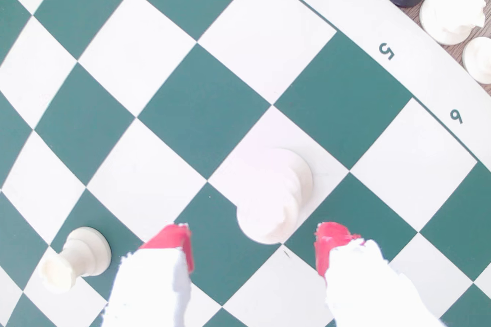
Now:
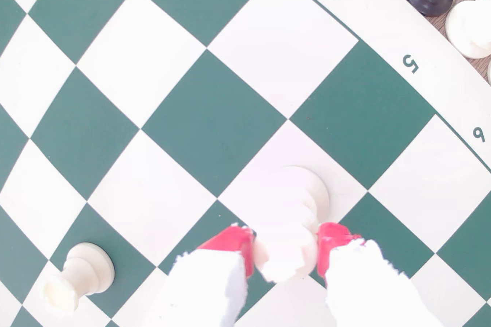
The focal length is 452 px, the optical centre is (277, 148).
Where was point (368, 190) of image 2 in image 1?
[349, 170]
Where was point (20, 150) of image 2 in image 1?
[25, 141]
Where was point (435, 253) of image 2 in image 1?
[418, 232]
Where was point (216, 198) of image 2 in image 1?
[206, 180]
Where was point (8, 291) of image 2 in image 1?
[10, 279]
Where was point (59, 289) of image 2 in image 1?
[57, 266]
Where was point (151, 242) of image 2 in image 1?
[146, 223]
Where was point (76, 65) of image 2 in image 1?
[77, 61]
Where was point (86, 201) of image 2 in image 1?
[86, 187]
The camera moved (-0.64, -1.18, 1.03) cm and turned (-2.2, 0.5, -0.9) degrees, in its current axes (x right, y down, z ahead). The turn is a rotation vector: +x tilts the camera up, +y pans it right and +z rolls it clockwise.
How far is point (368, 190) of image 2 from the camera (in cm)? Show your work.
In image 1: (349, 170)
Lens distortion: small
Without the rotation = (349, 170) rotated by (2.2, -0.5, 0.9) degrees = (345, 154)
Shift in y = 154 − 190 = -36 px
Pixels from centre = 154 − 148 = 6 px
Depth = (focal length × move down − pixels from centre × move ahead) / shift = (452 × (-1.18) − 6 × 1.03) / (-36) = (-533.36 − 6.18) / (-36) = -539.54 / (-36) = 15.0 cm
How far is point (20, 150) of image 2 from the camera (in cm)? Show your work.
In image 1: (25, 141)
Lens distortion: too large to triangulate
Depth ≈ 15.5 cm
